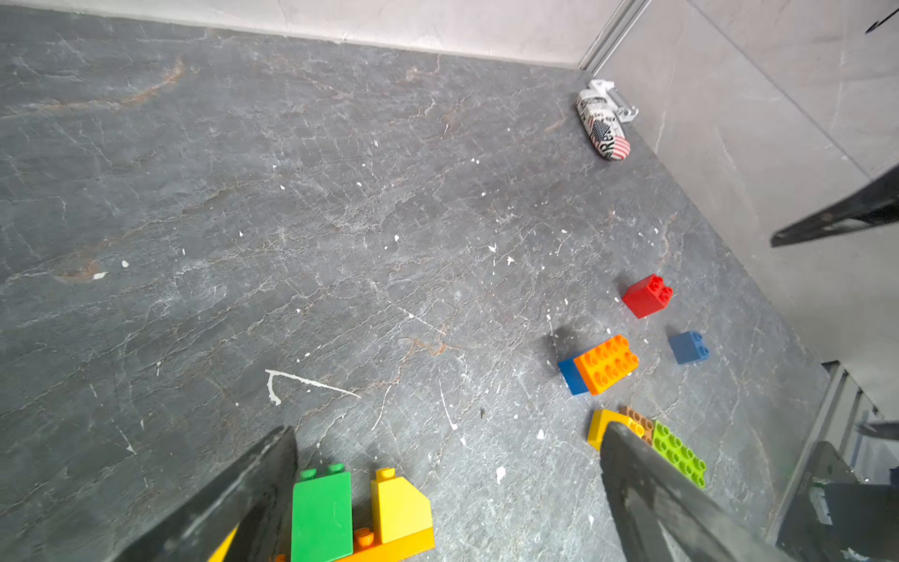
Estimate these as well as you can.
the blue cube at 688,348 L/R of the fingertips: Right
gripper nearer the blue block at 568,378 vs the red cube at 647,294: The blue block
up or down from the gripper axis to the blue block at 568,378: Down
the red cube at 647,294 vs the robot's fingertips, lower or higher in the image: Higher
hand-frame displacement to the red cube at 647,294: Right by 240 mm / down by 108 mm / forward by 260 mm
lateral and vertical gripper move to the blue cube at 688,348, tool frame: Right by 291 mm / down by 163 mm
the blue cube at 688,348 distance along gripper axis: 234 mm
